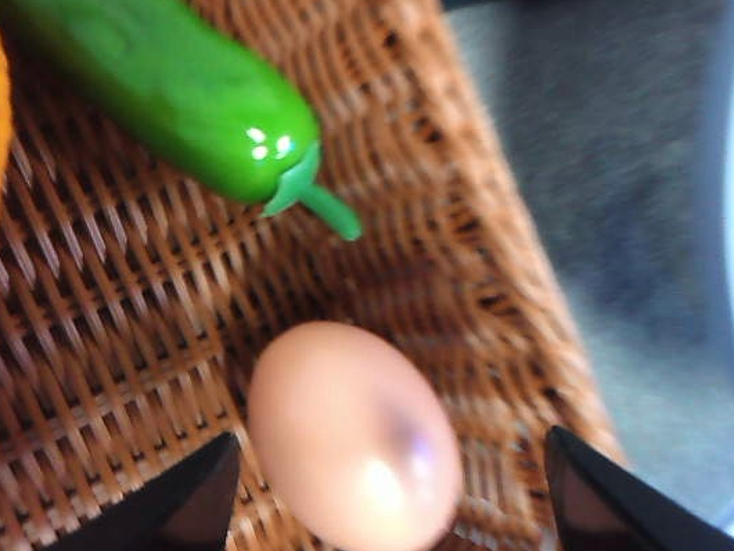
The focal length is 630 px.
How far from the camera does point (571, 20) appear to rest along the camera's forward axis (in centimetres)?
23.5

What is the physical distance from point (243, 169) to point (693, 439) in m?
0.207

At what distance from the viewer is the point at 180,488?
100 millimetres

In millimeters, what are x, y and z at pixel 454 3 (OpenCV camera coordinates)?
(30, -92, 214)

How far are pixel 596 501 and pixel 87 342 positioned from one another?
0.122 meters

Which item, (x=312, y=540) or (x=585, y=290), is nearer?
(x=312, y=540)

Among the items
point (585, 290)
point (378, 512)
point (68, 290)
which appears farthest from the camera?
point (585, 290)

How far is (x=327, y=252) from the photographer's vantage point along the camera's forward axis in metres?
0.173

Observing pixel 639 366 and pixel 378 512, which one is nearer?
pixel 378 512

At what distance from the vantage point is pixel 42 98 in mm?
156

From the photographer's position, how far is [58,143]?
6.22 inches

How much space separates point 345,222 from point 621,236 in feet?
0.441

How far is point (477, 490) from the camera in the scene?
171 millimetres

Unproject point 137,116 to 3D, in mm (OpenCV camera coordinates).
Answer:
(-49, -34, 141)

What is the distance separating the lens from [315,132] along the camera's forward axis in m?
0.148

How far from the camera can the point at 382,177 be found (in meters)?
0.154

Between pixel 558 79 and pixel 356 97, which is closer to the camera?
pixel 356 97

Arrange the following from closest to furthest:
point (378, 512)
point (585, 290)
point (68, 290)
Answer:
1. point (378, 512)
2. point (68, 290)
3. point (585, 290)

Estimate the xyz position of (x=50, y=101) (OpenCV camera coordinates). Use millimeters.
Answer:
(-75, -41, 157)

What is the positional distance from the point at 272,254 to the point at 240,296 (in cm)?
1.5

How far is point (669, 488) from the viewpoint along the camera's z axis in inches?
9.32

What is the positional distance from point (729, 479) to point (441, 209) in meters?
0.193

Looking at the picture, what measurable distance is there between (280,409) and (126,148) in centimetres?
7.7
